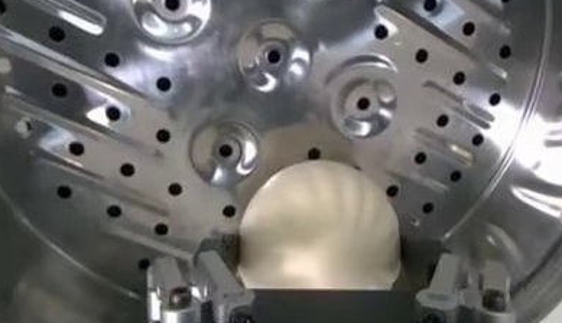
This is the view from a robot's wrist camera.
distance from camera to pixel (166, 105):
22 cm.
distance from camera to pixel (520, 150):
24 cm.
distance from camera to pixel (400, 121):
24 cm.
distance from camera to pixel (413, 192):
26 cm.
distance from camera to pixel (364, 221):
23 cm.
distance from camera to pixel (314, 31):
22 cm.
